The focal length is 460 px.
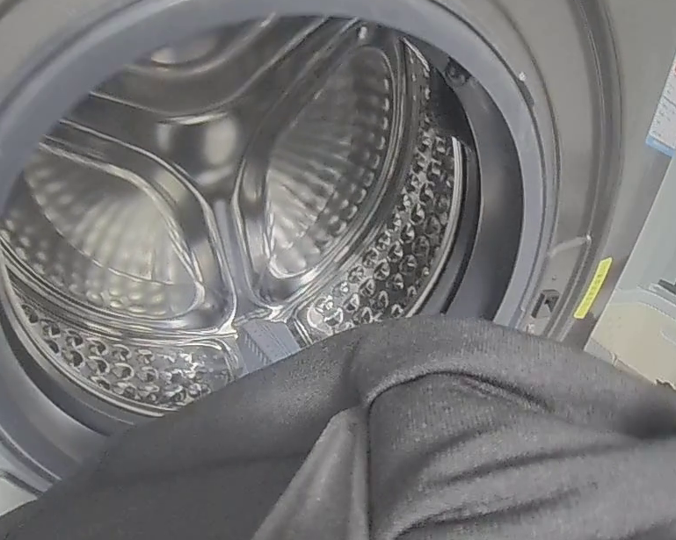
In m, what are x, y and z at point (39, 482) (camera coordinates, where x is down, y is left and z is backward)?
(0.116, 0.154, -0.211)

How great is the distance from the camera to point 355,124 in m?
0.511

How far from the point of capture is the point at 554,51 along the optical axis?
0.691ft

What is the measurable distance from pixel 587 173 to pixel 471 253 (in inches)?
3.89

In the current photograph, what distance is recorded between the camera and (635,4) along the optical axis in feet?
0.685

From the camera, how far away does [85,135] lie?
40.0 centimetres

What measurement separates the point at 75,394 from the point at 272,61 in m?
0.343

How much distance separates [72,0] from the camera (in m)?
0.117

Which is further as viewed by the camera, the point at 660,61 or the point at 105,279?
the point at 105,279

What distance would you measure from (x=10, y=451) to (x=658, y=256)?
229.2 cm

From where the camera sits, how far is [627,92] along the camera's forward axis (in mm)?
247

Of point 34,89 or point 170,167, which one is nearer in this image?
point 34,89

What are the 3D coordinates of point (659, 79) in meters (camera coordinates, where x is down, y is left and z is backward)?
(-0.127, -0.230, -0.256)

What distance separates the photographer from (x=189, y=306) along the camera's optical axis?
543 millimetres

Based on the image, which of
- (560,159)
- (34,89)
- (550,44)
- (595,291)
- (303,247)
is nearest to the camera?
(34,89)

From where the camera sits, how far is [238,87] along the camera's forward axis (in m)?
0.423

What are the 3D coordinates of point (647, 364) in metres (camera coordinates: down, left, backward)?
(0.222, -0.627, -0.824)

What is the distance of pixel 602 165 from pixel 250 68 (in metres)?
0.334

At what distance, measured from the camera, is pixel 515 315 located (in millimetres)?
311

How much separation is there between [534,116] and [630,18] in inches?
3.76

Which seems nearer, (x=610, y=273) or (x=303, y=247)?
(x=610, y=273)

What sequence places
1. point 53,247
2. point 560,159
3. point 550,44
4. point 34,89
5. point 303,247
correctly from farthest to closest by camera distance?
point 303,247 > point 53,247 > point 560,159 > point 550,44 > point 34,89

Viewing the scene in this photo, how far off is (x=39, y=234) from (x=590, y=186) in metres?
0.506
